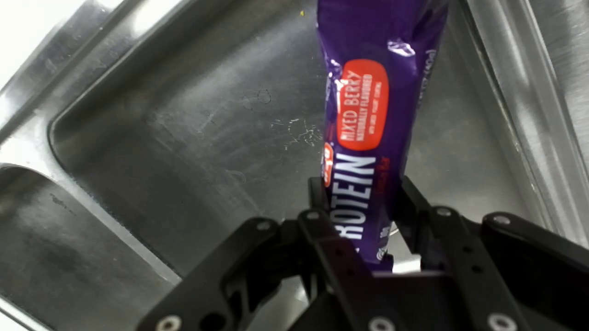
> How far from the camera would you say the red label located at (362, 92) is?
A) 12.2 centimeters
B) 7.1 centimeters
A
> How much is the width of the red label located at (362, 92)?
1.8 centimeters
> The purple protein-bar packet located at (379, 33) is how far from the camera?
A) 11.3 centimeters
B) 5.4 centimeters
A
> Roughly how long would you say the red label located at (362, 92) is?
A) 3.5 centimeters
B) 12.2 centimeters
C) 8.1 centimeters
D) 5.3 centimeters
A
